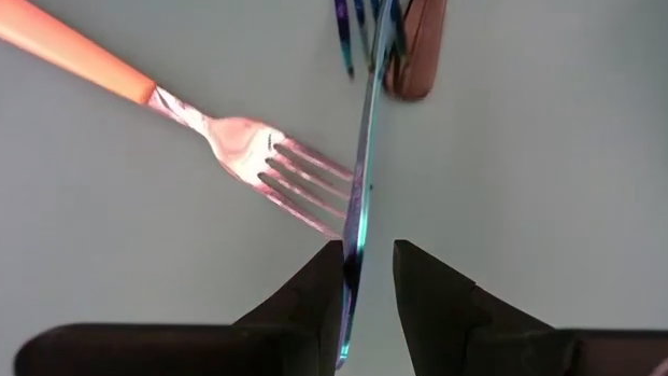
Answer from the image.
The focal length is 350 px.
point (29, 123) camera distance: 14.3cm
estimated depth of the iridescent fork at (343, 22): 13.6cm
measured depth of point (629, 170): 12.9cm
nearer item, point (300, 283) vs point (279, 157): Point (300, 283)
